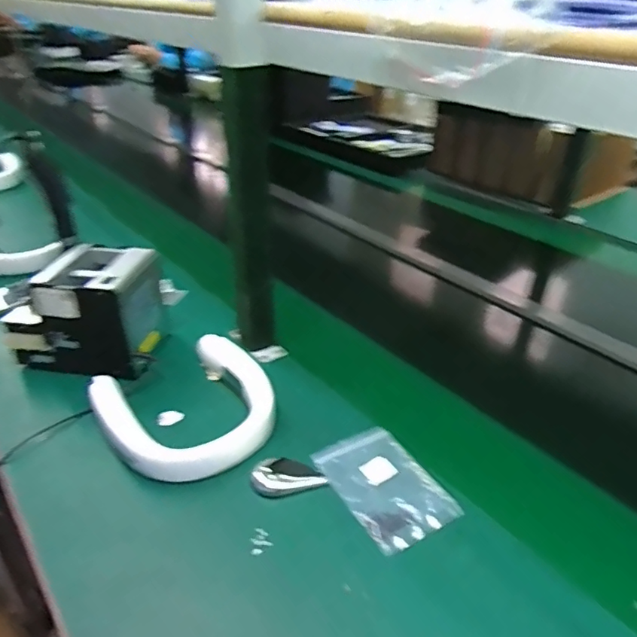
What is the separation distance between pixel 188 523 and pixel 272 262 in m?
1.735

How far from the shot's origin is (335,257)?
94.03 inches

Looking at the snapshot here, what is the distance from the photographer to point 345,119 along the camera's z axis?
214.0cm

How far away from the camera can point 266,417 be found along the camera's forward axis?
624 millimetres

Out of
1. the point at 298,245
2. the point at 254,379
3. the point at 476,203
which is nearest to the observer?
the point at 254,379

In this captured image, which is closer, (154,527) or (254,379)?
(154,527)

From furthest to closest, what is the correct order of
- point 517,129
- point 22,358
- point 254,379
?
point 517,129
point 22,358
point 254,379

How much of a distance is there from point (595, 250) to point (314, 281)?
1245 mm

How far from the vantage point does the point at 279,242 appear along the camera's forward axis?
2169mm

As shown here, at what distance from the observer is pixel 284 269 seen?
2364 millimetres

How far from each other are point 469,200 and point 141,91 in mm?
1792

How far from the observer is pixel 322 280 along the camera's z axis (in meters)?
2.479

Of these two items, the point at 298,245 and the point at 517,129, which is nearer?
the point at 517,129

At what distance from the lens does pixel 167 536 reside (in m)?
0.556

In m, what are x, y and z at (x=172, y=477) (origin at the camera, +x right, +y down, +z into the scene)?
(-0.164, 0.179, 0.588)

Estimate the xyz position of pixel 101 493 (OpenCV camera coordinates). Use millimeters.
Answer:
(-244, 197, 589)

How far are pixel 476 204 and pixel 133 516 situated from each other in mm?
1282

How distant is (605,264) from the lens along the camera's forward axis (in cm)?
154.3

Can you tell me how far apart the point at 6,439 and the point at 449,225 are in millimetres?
1330

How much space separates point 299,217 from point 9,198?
3.465ft

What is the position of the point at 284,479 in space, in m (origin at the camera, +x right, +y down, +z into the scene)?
(-0.039, 0.183, 0.597)

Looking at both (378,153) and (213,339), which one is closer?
(213,339)

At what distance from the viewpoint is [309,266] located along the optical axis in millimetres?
2374
